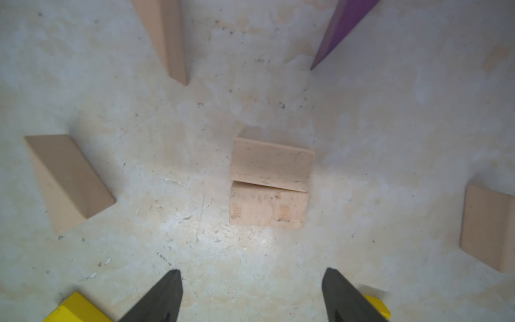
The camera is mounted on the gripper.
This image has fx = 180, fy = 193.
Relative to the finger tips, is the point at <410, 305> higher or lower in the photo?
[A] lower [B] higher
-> A
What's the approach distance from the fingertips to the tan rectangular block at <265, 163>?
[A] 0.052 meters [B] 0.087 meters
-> A
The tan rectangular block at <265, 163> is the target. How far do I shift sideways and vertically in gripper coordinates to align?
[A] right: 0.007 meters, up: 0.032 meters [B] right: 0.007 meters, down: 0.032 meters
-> A
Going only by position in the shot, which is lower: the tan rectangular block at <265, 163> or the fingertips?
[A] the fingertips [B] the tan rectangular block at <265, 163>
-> A
